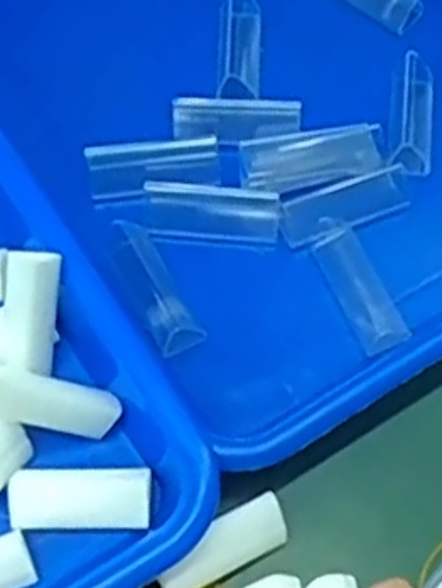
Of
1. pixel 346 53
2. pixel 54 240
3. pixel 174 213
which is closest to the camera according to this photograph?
pixel 54 240

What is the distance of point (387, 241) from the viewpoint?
379mm

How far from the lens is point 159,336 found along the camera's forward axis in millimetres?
358

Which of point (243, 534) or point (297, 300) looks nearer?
point (243, 534)

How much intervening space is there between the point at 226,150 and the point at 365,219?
0.065 metres

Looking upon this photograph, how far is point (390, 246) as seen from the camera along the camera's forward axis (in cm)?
37.9

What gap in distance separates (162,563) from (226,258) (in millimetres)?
129

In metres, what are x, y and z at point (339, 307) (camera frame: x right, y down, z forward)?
(0.047, 0.005, 0.369)

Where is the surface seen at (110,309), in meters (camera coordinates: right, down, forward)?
(-0.038, 0.005, 0.337)

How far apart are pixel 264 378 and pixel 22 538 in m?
0.102

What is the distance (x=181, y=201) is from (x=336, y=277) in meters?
0.071

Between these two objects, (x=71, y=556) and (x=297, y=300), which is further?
(x=297, y=300)

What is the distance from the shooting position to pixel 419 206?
388 millimetres

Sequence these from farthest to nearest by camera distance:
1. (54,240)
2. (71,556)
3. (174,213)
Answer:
(174,213) → (54,240) → (71,556)

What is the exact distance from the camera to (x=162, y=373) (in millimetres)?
329

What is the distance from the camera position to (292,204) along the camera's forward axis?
1.261 ft

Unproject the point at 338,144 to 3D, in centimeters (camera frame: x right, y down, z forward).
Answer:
(4.9, -6.2, 39.2)

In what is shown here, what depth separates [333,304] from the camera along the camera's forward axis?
370mm

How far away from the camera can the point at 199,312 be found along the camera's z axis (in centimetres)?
36.6

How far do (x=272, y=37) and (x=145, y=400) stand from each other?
0.643ft

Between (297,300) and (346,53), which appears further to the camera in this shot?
(346,53)

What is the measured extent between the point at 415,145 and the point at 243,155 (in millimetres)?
73

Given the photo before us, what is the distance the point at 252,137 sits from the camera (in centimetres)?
39.8
